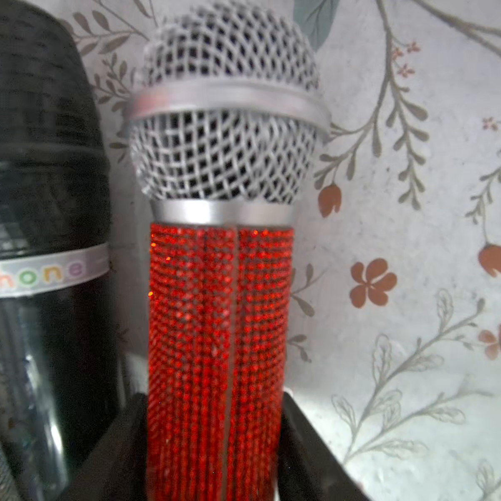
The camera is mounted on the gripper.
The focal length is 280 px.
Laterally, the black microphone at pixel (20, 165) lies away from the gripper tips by five centimetres to the left.
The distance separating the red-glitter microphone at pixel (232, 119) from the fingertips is eight centimetres.
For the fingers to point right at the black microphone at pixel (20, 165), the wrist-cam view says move up.
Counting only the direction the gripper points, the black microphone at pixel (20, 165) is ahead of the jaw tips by one centimetre.
